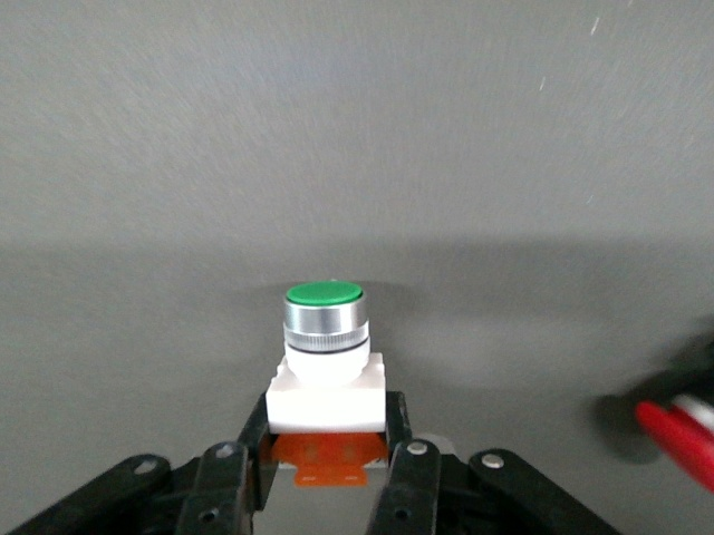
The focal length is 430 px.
Question: Depth of pixel (99,180) from the viewer? Roughly is fine.
Answer: 16 centimeters

Question: depth from camera for pixel (174,454)
Roughly is fine.
Answer: 19 centimeters

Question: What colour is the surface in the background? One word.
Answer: Gray

Question: Identify the one closer to the camera: pixel (571,45) or pixel (75,342).
Answer: pixel (571,45)

Question: Estimate the camera's range to the green button near (326,356). Roughly is fine.
Answer: 14 centimeters

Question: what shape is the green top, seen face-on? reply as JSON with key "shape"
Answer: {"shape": "circle"}

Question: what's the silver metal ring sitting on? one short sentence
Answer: The silver ring is on top of a white base.

